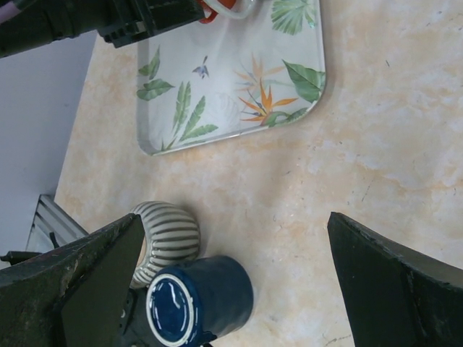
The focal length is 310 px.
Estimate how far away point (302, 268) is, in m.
0.322
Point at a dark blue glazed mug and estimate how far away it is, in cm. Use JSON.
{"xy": [199, 305], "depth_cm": 29.3}
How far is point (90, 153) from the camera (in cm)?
59.6
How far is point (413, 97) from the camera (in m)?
0.278
